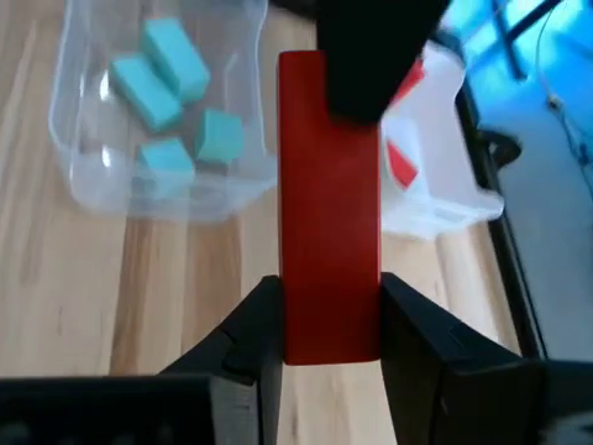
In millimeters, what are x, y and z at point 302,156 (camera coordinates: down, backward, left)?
(-15, -94, -1)

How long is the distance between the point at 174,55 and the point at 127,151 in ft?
0.287

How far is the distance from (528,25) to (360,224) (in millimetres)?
3734

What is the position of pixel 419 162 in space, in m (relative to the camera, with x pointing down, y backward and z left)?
(-0.071, -0.476, -0.145)

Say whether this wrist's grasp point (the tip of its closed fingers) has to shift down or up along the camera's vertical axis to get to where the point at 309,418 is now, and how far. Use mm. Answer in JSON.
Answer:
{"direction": "down", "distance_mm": 127}

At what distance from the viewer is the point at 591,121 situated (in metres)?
3.148

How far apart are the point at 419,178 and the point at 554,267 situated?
7.048ft

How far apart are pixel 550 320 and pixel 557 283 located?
10.26 inches

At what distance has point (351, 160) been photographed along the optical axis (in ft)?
0.311

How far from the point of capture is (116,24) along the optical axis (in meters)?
0.345

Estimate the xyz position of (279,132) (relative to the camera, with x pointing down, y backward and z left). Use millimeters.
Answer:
(-21, -94, 4)

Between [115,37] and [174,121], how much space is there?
0.094 meters

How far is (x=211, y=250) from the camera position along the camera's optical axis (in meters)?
0.309

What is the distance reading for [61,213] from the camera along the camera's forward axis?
0.872 ft

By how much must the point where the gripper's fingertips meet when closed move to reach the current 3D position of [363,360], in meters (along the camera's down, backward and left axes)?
(0.015, 0.012, -0.008)

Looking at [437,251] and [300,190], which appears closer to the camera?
[300,190]

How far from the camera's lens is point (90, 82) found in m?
0.313

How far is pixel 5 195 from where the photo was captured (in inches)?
9.97

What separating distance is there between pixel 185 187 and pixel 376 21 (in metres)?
0.191

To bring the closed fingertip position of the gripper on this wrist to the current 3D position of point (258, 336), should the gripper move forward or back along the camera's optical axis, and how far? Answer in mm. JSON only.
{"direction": "back", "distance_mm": 38}

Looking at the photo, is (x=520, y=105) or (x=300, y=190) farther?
(x=520, y=105)

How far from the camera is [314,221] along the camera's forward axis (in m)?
0.095

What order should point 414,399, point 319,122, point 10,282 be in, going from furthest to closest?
point 10,282, point 319,122, point 414,399

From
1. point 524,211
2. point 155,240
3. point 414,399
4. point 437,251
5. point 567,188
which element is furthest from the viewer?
point 567,188

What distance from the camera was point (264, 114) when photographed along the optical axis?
389 mm

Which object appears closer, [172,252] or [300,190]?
[300,190]

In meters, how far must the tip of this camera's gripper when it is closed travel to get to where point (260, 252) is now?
0.223
